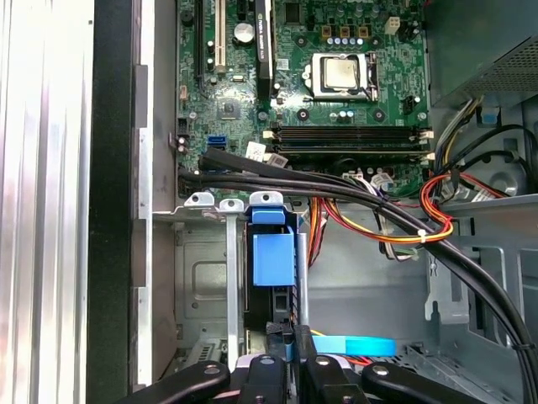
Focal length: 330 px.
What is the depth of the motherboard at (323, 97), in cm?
32.3
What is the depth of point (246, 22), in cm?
32.4
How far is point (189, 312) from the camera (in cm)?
31.3
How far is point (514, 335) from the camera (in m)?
0.198
